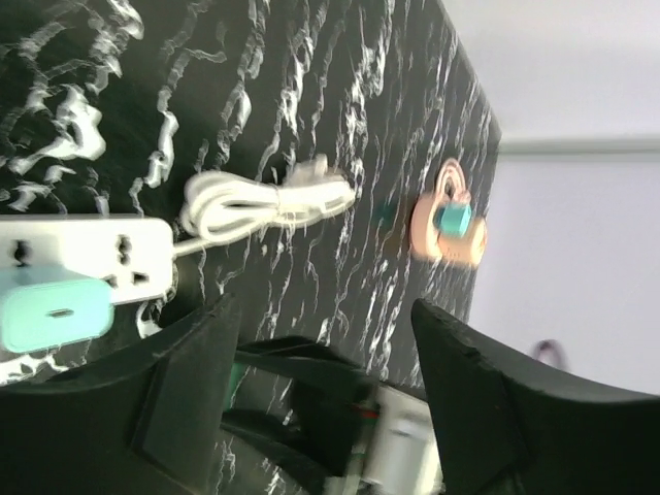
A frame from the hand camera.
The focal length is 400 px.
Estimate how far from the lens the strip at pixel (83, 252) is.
~21.2 cm
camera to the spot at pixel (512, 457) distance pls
~6.7 cm
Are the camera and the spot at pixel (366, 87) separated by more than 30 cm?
yes
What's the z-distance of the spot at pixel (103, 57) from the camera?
~23.6 cm
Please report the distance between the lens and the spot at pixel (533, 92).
~78.8 cm
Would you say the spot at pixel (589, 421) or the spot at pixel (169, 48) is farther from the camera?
the spot at pixel (169, 48)
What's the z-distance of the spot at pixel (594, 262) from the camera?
~85.7 cm
